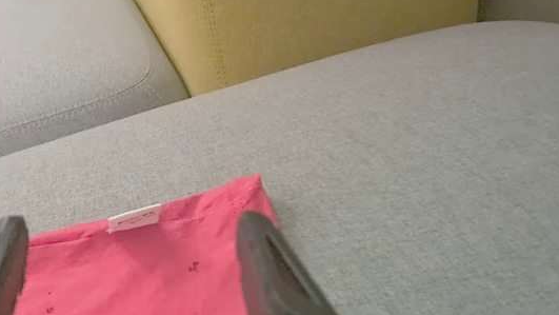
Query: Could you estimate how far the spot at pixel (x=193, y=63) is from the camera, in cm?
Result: 60.9 cm
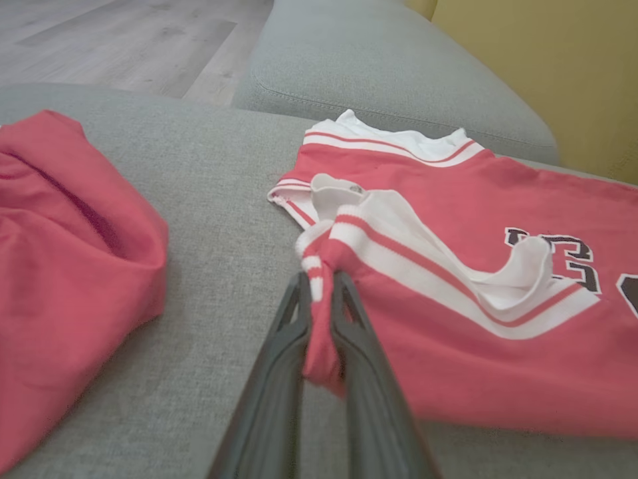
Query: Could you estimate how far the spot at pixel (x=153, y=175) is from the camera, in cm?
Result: 20.6 cm
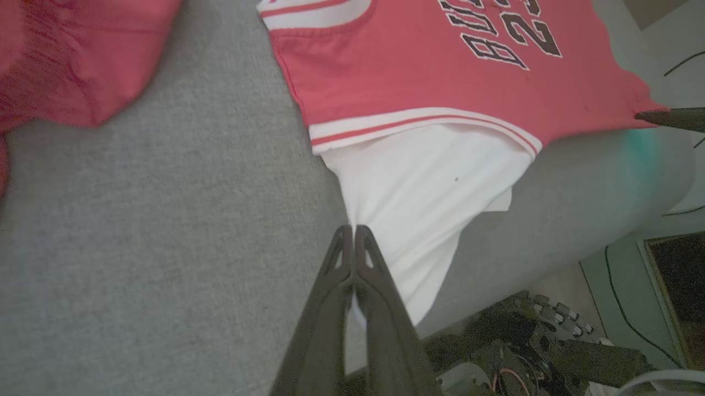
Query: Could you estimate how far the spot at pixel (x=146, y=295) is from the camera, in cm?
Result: 11.9 cm
